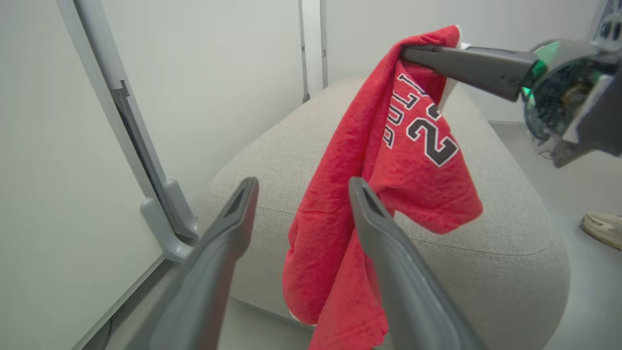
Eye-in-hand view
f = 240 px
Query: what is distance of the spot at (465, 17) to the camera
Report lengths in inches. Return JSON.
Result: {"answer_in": 41.2}
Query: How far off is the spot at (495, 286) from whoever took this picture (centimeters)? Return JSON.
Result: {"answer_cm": 25.1}
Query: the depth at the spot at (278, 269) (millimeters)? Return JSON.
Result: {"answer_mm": 358}
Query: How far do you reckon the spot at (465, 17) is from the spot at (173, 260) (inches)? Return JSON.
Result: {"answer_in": 58.4}
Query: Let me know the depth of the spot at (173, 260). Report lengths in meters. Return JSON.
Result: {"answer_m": 0.628}
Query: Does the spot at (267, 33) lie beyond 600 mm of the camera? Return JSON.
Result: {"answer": true}
